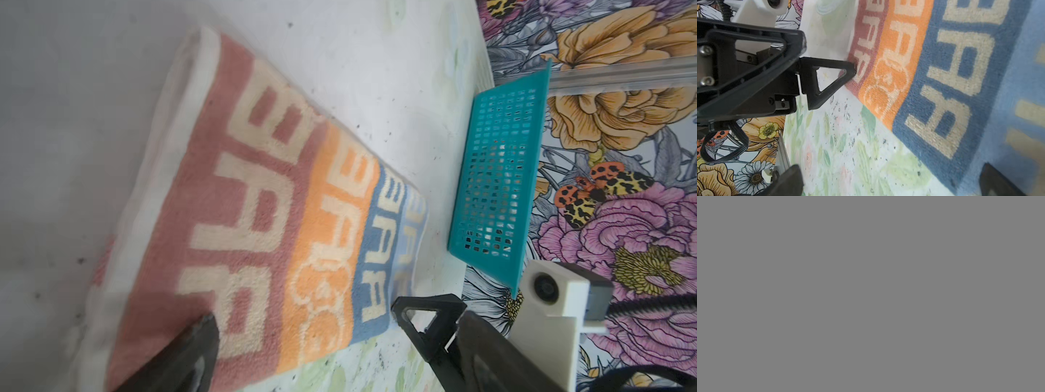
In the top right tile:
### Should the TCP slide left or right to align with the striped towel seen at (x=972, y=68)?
right

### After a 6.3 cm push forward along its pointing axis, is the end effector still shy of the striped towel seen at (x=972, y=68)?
no

